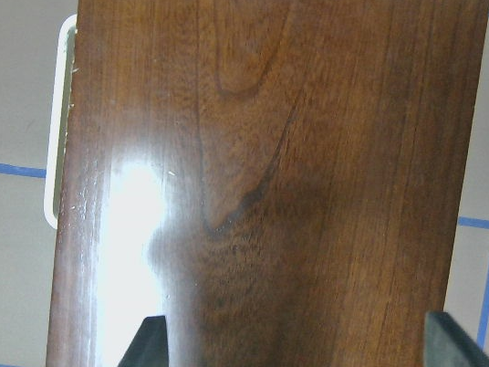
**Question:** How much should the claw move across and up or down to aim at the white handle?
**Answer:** Left 190mm / up 18mm

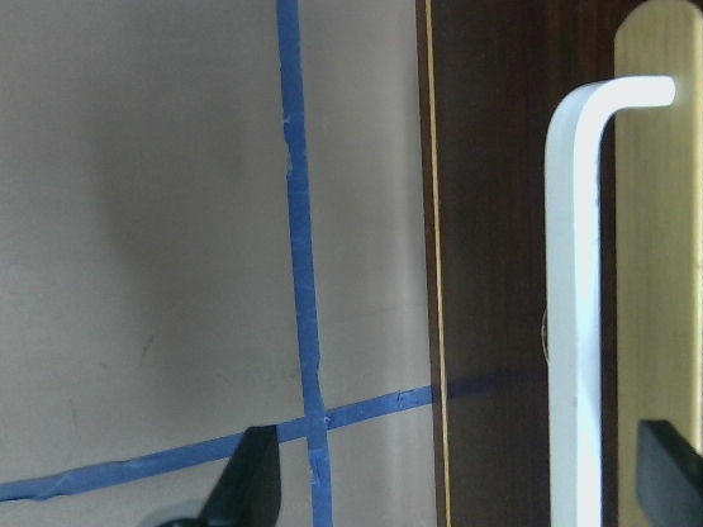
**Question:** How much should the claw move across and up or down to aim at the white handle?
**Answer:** Right 29mm / up 85mm

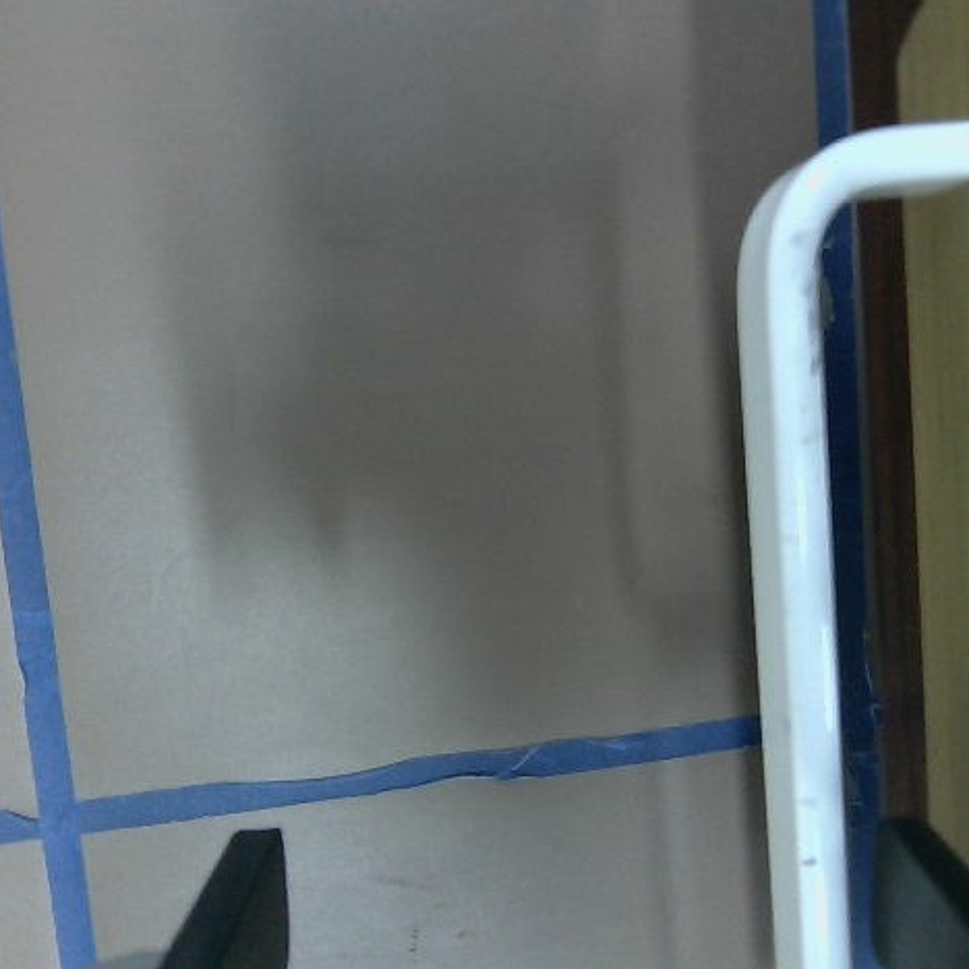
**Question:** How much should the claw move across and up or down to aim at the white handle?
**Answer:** Right 44mm / up 107mm

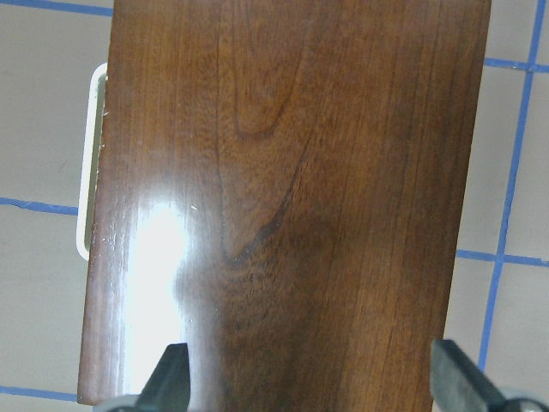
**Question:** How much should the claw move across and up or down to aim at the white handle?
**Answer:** Left 173mm / up 129mm

